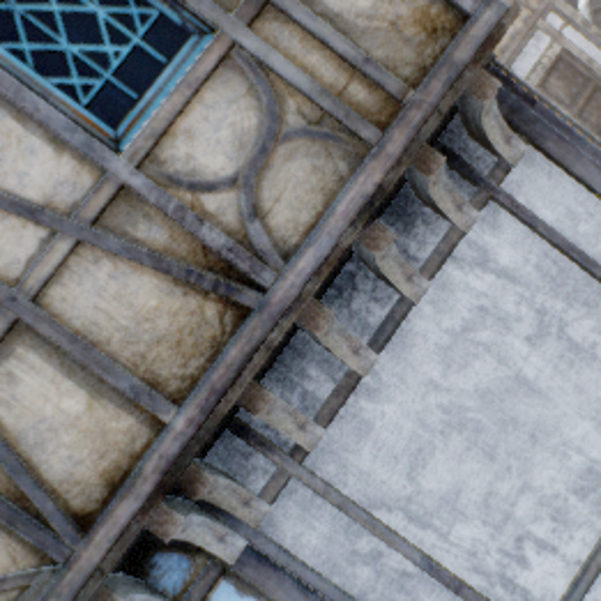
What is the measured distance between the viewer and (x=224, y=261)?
3.58 m

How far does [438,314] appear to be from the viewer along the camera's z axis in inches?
168

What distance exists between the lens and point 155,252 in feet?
11.7

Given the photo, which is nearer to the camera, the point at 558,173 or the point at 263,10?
the point at 263,10

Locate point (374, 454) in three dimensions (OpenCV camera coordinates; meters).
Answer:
(0.43, 0.88, 4.19)

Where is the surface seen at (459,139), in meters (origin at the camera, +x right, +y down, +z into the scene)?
(0.95, -0.96, 4.34)

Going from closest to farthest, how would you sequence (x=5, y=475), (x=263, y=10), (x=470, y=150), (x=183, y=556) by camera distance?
(x=5, y=475) → (x=263, y=10) → (x=183, y=556) → (x=470, y=150)

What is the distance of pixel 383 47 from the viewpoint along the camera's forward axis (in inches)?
146

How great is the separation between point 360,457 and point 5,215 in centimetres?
226

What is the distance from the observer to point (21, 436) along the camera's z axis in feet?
11.3

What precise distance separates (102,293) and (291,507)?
1605 mm

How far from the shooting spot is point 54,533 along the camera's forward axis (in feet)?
11.2

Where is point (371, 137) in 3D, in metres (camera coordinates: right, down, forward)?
(0.36, -0.81, 3.64)

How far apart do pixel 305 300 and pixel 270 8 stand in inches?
57.6

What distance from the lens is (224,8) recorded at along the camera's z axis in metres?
3.65

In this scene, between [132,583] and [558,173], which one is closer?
[132,583]

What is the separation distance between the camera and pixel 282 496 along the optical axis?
4.12m

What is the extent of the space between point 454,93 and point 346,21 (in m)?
0.67

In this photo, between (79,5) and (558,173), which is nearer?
(79,5)

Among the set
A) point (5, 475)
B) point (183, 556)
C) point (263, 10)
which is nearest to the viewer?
point (5, 475)

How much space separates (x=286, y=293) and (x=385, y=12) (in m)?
1.52

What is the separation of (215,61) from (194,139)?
1.29 ft

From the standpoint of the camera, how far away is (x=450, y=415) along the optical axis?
4240 millimetres
